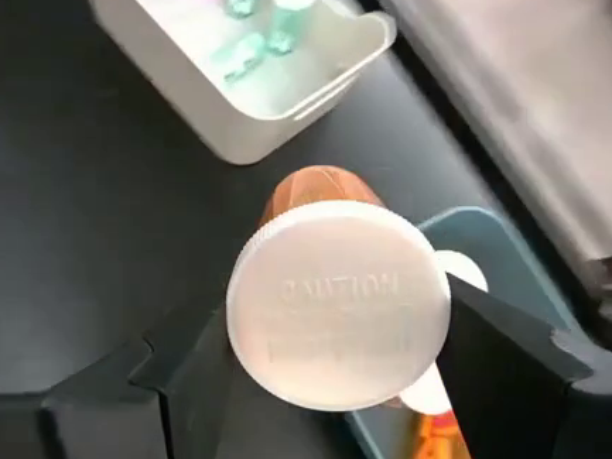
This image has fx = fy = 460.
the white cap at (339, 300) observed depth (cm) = 9.3
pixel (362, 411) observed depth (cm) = 30.5
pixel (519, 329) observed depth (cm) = 7.5
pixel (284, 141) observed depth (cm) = 35.4
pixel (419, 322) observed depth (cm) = 9.3
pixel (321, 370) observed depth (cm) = 9.6
